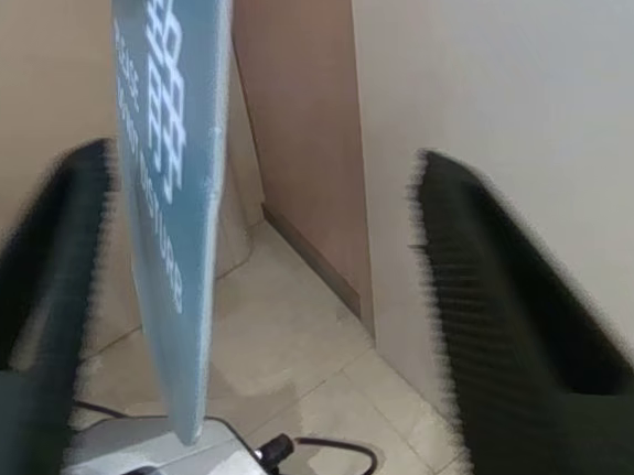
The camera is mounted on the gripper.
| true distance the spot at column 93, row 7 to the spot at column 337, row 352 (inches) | 22.7 |
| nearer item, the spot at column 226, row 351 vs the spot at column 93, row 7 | spot at column 93, row 7 |
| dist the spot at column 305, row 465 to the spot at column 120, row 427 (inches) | 12.4 |
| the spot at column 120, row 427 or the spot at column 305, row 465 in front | spot at column 120, row 427 |
